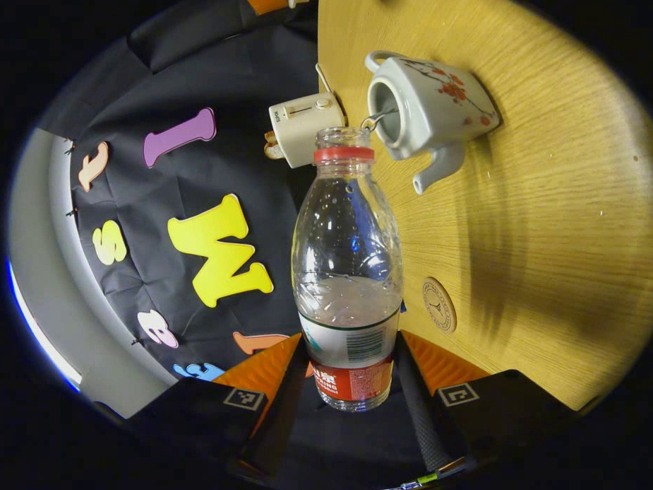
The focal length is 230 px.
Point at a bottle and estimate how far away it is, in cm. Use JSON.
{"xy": [346, 246], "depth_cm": 9.4}
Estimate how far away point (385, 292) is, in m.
0.100
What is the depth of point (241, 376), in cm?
8.0
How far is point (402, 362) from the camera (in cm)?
10.9
